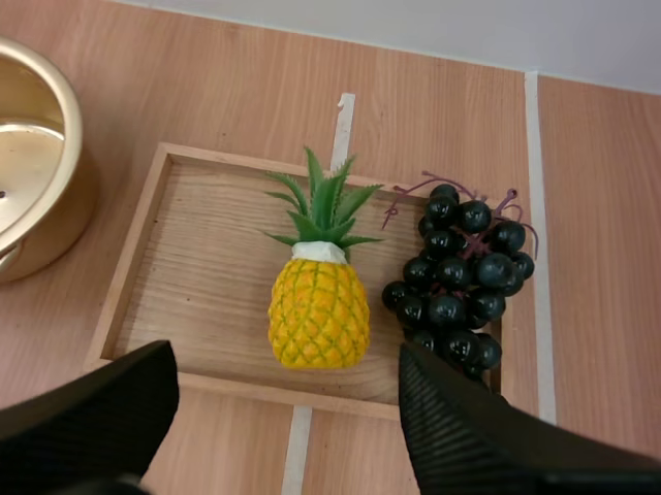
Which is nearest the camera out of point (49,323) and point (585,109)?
point (49,323)
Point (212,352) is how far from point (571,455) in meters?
roughly 0.232 m
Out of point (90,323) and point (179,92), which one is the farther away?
point (179,92)
